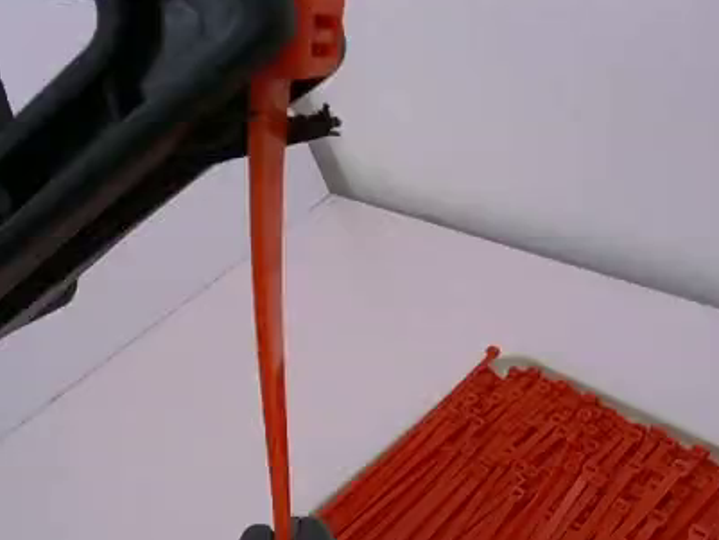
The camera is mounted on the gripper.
Q: Tell me how far into the scene pixel column 255, row 487 sits, measured from the camera.
A: 55.8 centimeters.
Q: Which is closer to the camera if you compare pixel column 696, row 467 and pixel column 508, row 40?
A: Pixel column 696, row 467.
Q: Less than 30 centimeters between the lens and pixel column 131, row 436? Yes or no?
A: No.
Q: I'm trying to tell which is farther from the camera, pixel column 424, row 43 or pixel column 33, row 253.
A: Pixel column 424, row 43.
Q: How far away does pixel column 133, row 289 sit from the point where this was shot?
A: 80.4 centimeters.
Q: Give an estimate of the distance between pixel column 133, row 289 and pixel column 33, row 253.
A: 77.9 centimeters.
Q: Could you tell me how far apart pixel column 131, row 436 and pixel column 508, row 40 really are?
A: 49.6 centimeters.
